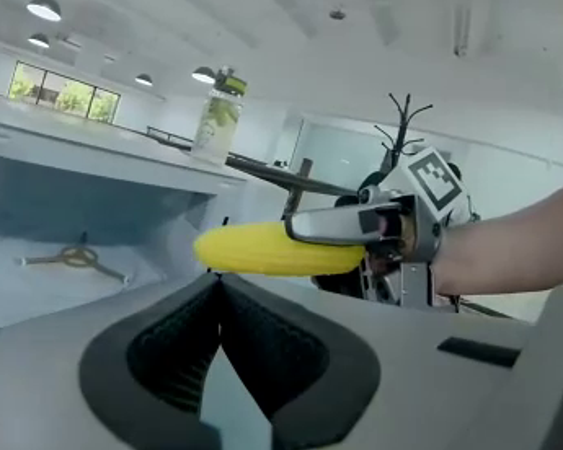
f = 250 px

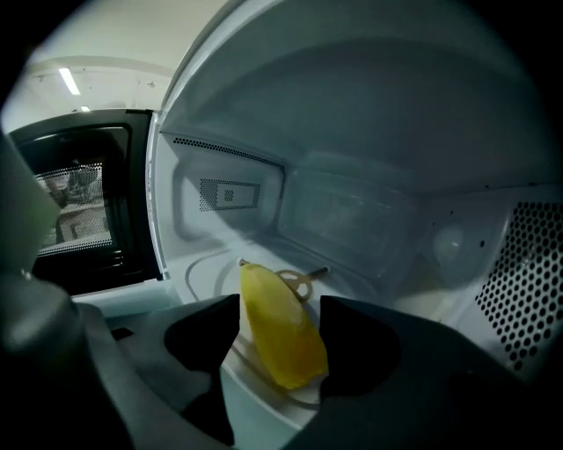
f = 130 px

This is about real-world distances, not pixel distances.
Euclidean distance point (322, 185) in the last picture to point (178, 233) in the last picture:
0.28 metres
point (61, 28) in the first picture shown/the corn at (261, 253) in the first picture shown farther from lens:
point (61, 28) in the first picture shown
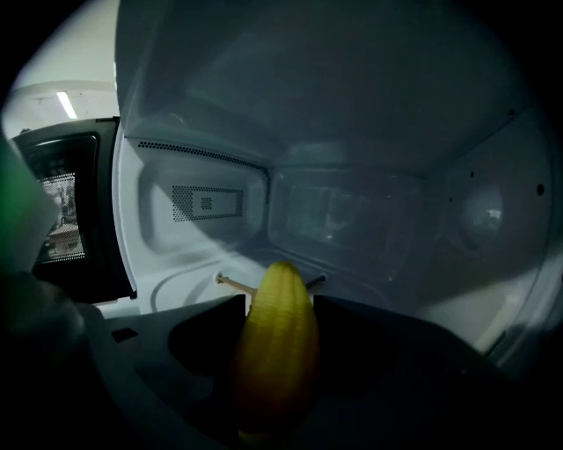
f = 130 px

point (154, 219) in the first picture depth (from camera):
0.43 metres
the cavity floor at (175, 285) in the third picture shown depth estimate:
0.14 metres
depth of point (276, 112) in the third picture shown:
0.12 metres
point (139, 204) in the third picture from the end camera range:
0.45 metres
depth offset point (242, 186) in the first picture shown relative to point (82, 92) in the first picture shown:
-3.67 metres
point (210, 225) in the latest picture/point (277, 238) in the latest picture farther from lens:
point (277, 238) in the latest picture
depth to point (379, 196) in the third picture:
0.18 metres
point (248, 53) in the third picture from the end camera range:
4.53 metres
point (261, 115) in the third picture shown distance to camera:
0.13 metres
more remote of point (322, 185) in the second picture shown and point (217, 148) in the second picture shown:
point (322, 185) in the second picture shown
